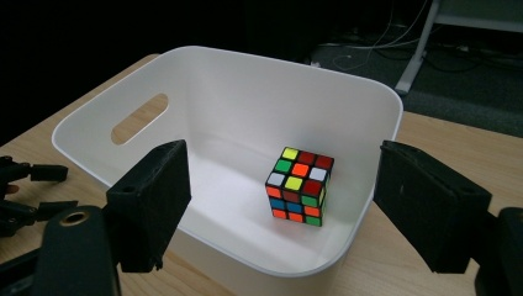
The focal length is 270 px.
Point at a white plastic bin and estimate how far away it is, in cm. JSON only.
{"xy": [253, 104], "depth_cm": 32.2}
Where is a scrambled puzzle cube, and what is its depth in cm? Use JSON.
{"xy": [296, 183], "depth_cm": 26.6}
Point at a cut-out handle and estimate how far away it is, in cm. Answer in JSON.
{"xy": [133, 123], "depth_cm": 46.5}
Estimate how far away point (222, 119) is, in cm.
37.2
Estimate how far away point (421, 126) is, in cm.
38.5
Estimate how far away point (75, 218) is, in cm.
6.3
